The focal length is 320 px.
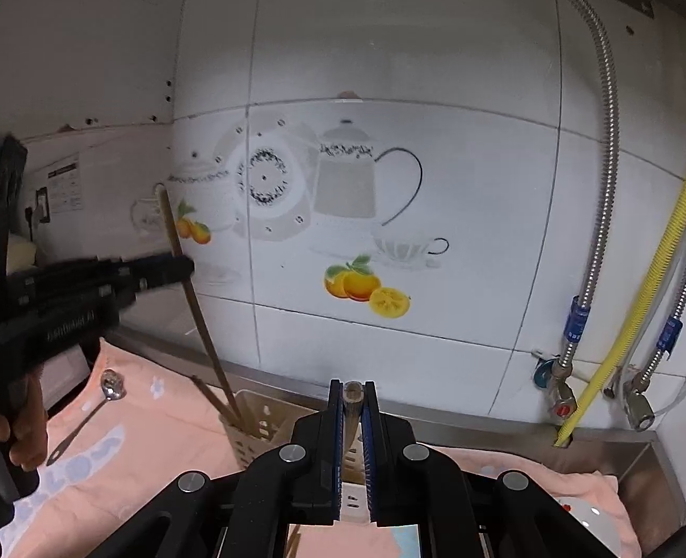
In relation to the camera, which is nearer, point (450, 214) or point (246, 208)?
point (450, 214)

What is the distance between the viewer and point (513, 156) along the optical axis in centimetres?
26.5

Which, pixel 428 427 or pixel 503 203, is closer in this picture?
pixel 503 203

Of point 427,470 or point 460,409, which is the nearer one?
point 427,470

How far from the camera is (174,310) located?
47.0 cm

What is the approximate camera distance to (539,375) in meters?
0.323

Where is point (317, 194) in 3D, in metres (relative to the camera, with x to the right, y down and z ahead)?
(-0.027, -0.090, 0.338)

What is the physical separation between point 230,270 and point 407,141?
0.267 meters

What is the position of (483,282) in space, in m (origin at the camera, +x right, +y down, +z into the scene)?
(0.146, 0.001, 0.318)

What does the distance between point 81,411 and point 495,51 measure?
0.833 metres

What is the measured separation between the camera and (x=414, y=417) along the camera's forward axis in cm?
37.8

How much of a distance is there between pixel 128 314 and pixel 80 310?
0.512 meters

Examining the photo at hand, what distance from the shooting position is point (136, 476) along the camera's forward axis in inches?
13.74

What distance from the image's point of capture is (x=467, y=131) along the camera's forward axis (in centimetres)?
27.1

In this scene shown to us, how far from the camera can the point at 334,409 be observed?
0.319 ft

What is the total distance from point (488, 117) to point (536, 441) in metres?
0.395

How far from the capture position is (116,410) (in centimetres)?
46.5
